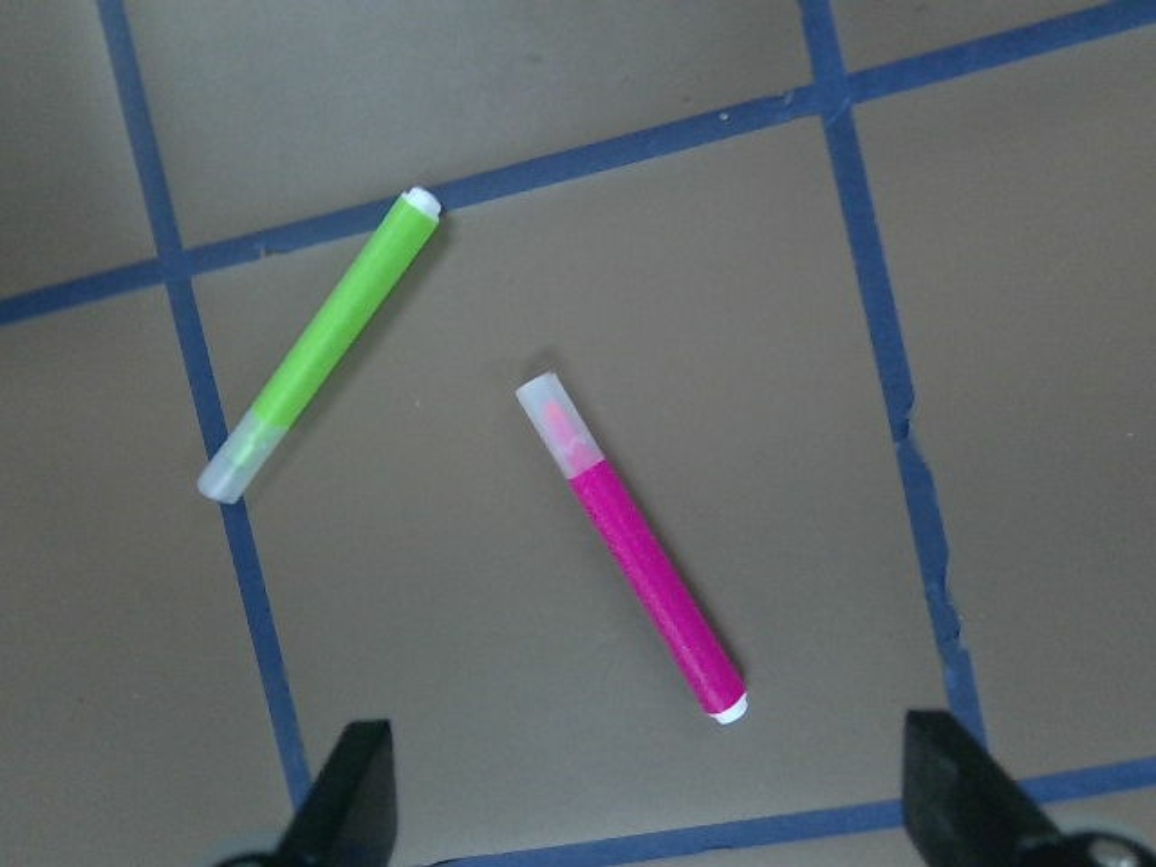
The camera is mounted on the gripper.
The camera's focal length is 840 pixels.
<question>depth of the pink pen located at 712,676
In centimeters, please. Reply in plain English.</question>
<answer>In camera coordinates, the pink pen located at 712,676 has a depth of 28 cm.</answer>
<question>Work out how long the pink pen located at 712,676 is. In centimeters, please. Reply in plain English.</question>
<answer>A ruler laid along the pink pen located at 712,676 would read about 13 cm.</answer>
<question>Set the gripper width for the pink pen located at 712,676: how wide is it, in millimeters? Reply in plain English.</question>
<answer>The physical width of the pink pen located at 712,676 comes out to 15 mm.</answer>
